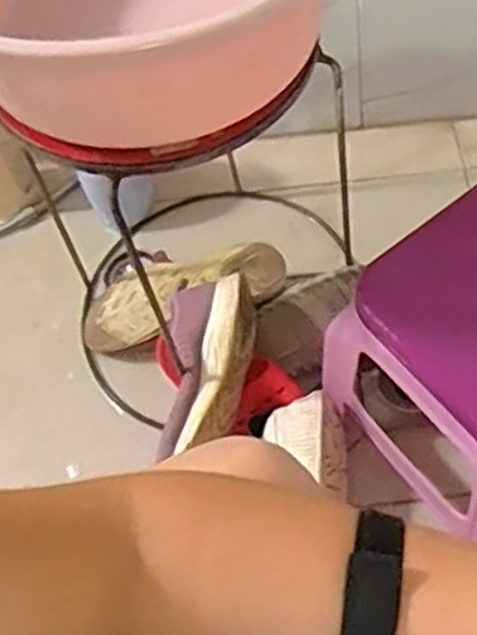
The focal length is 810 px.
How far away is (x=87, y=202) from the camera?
1180 mm

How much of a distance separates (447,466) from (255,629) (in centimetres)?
61.3

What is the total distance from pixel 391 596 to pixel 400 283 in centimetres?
42.9

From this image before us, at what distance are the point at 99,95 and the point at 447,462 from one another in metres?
0.589

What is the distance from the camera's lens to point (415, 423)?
94.6 centimetres

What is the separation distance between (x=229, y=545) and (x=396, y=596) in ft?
0.240

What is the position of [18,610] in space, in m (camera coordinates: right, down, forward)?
(-0.075, 0.101, 0.319)

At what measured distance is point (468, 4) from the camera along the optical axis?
0.967 meters

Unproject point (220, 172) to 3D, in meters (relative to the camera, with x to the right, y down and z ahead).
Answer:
(-0.023, -0.200, 1.099)

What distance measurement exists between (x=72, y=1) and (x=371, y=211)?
1.595 feet

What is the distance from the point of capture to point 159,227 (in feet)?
3.655

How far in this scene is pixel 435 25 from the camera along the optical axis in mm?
998

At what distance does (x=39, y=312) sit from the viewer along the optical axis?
106.2 cm

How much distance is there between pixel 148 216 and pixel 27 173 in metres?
0.171

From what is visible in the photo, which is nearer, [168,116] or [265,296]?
[168,116]

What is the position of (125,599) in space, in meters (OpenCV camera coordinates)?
(-0.041, 0.106, 0.341)

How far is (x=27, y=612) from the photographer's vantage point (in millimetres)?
321

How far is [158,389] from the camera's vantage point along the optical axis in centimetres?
99.7

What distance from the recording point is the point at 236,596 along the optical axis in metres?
0.348
